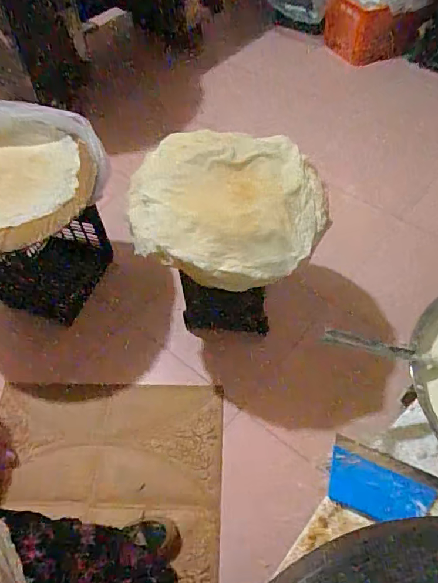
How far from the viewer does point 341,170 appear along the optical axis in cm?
145.4

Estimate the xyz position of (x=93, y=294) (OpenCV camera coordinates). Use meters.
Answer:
(-0.429, 0.011, 1.596)

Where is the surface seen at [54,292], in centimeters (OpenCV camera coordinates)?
(-56.2, 0.3, 159.0)

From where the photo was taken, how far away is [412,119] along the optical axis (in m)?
1.252

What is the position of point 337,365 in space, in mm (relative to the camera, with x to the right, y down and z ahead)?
(361, 225, 1421)

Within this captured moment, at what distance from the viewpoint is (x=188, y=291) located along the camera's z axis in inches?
59.20

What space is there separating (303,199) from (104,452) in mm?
903

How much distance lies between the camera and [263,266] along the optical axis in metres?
1.078

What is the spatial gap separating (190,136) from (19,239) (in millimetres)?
523

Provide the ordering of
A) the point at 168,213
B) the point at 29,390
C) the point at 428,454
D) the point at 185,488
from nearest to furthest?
the point at 428,454 → the point at 168,213 → the point at 185,488 → the point at 29,390

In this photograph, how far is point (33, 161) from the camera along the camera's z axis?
130.7 cm

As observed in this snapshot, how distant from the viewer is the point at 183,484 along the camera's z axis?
50.30 inches

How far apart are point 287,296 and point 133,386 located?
0.558 meters

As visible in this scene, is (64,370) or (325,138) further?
(64,370)

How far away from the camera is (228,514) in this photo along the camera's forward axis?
1.341 metres

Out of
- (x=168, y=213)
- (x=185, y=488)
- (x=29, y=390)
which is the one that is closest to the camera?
(x=168, y=213)

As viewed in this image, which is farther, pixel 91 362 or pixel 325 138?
pixel 91 362

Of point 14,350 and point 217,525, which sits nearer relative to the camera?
point 217,525

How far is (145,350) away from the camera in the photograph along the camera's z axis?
1572mm

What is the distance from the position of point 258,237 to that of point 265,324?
434 millimetres

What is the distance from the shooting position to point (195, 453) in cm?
132.4

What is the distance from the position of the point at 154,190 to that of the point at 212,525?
0.866 meters

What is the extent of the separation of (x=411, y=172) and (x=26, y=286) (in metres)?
1.294
